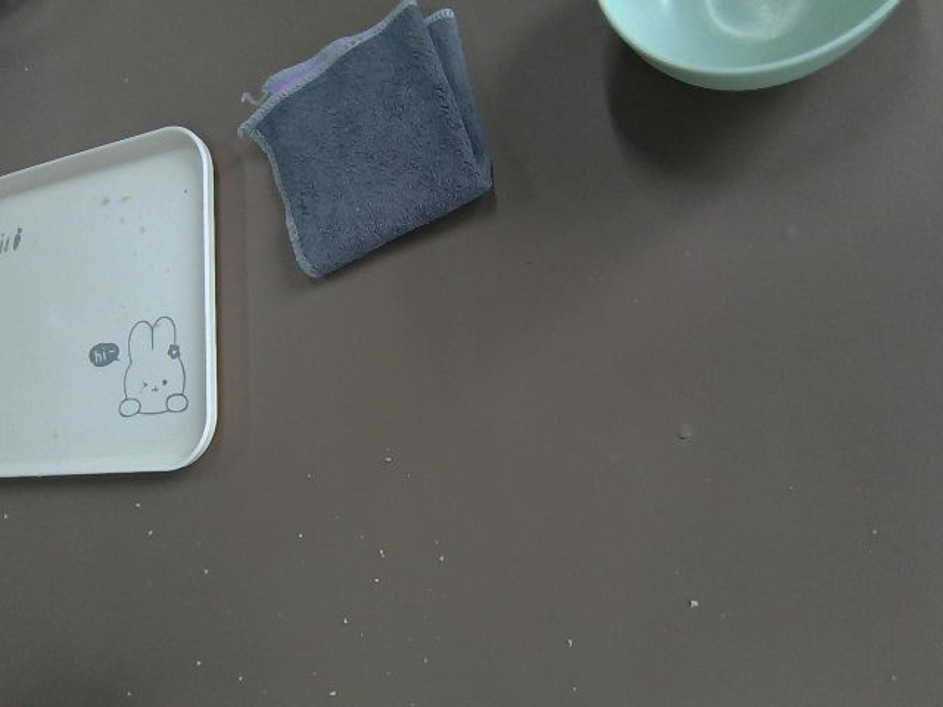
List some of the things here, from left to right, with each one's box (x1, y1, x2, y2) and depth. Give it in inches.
1. white rectangular tray: [0, 127, 217, 477], 18.1 in
2. gray cloth: [239, 0, 492, 277], 15.1 in
3. mint green bowl: [598, 0, 899, 90], 12.3 in

